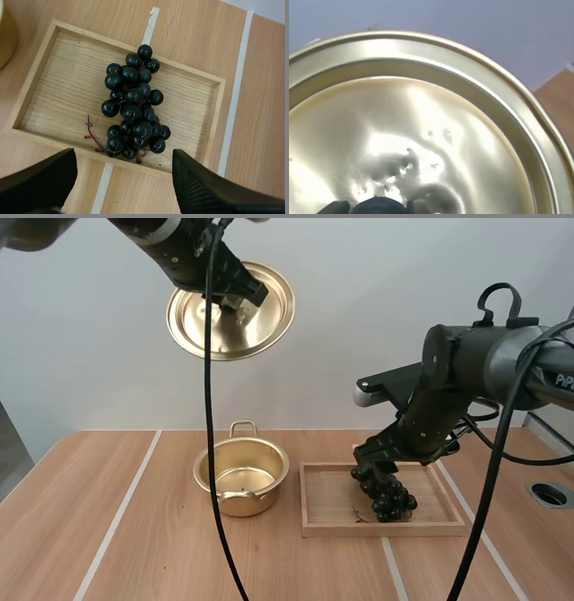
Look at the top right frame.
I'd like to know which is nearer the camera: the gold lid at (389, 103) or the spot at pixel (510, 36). The gold lid at (389, 103).
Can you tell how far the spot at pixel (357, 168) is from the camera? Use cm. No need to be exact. Around 14 cm.
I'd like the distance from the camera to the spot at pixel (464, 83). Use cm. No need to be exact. Around 15 cm.
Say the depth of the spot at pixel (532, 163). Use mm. Around 142 mm.
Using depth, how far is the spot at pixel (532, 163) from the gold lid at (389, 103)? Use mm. Around 70 mm.
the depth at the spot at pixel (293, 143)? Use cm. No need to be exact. Around 15 cm.
